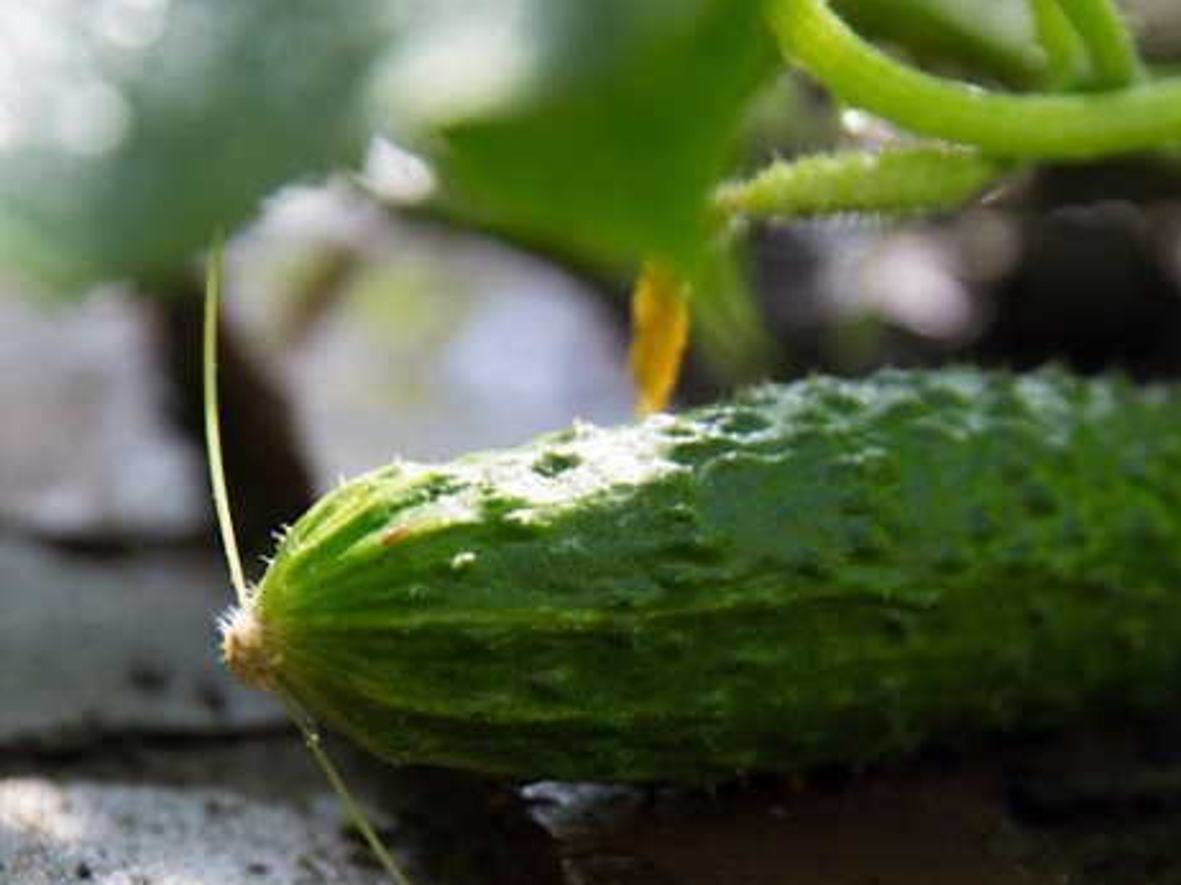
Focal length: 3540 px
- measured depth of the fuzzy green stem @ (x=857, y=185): 33.4 centimeters
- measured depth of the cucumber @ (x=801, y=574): 32.2 centimeters
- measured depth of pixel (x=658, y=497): 31.8 centimeters
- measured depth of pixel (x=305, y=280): 44.4 centimeters
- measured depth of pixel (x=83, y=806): 34.1 centimeters
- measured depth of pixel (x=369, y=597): 30.7 centimeters
